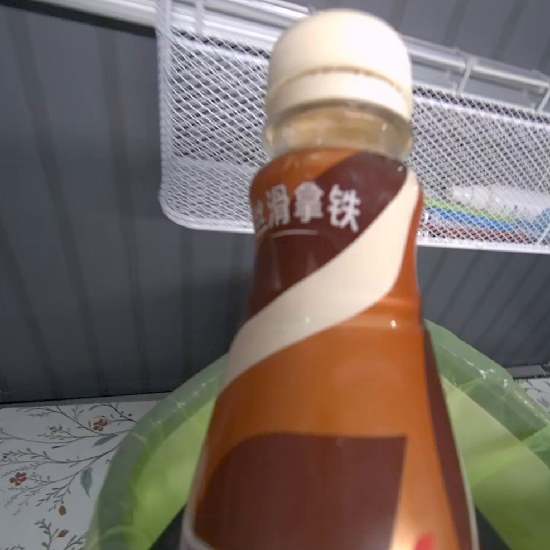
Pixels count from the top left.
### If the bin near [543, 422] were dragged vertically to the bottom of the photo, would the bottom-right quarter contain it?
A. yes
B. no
A

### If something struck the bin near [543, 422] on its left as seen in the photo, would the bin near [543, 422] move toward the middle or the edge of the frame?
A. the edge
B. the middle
A

